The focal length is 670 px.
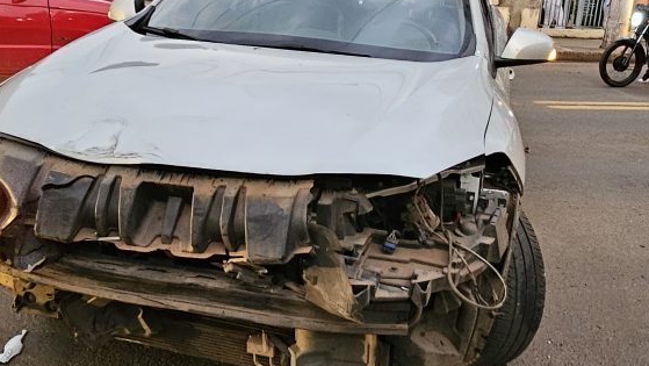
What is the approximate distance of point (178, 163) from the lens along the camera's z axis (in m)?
1.98

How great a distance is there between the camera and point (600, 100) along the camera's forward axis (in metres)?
8.30

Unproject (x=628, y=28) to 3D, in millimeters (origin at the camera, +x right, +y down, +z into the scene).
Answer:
(5759, -2920, 12195)

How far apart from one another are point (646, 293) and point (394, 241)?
212 cm

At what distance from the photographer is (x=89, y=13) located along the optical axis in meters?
6.17

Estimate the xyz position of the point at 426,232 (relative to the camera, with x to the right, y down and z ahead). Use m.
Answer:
(0.32, 0.16, 2.10)

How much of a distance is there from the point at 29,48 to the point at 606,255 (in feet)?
16.7

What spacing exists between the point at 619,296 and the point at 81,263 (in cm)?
269

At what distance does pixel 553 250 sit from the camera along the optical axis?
3.99 meters

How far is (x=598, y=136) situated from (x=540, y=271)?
180 inches

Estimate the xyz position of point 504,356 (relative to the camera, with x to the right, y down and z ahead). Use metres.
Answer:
(0.70, 0.67, 2.58)

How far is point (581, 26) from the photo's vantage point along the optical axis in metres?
15.5

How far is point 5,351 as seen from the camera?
2819mm

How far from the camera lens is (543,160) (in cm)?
573

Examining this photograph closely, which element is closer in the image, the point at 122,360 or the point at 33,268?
the point at 33,268

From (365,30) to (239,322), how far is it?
157 centimetres

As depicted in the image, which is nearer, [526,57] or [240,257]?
[240,257]

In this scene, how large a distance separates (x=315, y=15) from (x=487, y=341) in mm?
1702

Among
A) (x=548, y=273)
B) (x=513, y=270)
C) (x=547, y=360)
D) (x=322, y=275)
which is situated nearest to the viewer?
(x=322, y=275)

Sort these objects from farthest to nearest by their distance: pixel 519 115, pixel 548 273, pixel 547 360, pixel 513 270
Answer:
1. pixel 519 115
2. pixel 548 273
3. pixel 547 360
4. pixel 513 270

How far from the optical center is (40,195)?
2039 millimetres

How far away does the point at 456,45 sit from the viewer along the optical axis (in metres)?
2.99

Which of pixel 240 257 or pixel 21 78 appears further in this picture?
pixel 21 78
